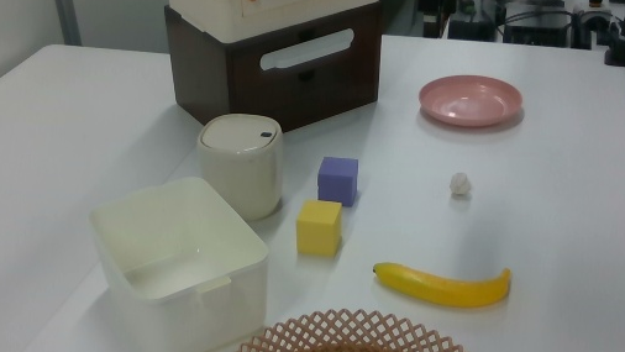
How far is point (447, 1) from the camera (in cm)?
109.9
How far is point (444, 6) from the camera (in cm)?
110.6
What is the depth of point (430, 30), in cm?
103.5
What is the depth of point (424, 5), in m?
1.002
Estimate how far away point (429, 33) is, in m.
1.036
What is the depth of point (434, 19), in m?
1.021
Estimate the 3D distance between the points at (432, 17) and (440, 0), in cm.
2.4
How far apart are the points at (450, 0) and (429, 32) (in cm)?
9.8
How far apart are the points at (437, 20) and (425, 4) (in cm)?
3.1
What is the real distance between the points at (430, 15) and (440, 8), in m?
0.016
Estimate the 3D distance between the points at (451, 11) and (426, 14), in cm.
10.7
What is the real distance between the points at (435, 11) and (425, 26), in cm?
3.8
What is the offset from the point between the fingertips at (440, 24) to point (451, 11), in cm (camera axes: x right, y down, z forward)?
2.3, -2.5, 2.6
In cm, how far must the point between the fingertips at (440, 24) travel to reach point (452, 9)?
4.3
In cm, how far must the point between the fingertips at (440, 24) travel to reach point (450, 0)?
4.6
